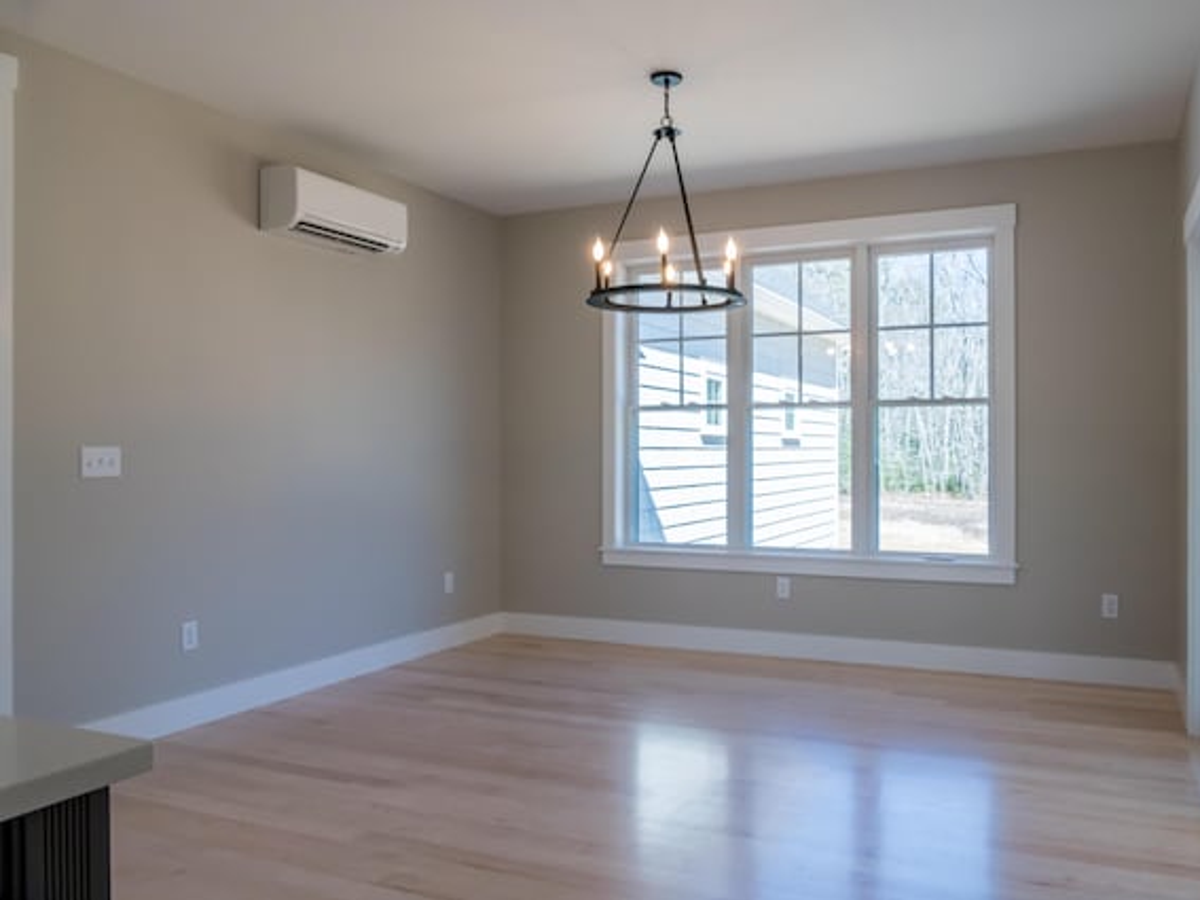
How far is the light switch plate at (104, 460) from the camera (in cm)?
374.8
